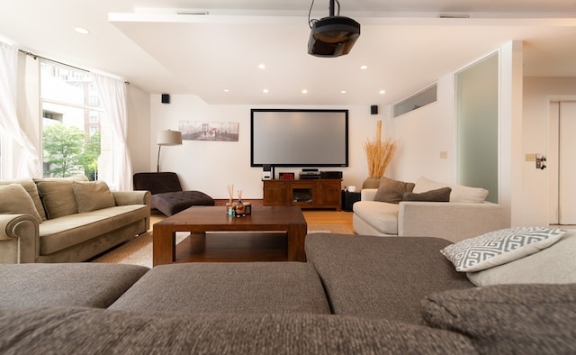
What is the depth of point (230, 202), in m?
2.314
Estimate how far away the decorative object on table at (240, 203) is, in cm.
225.4
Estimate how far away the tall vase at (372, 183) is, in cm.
465.6
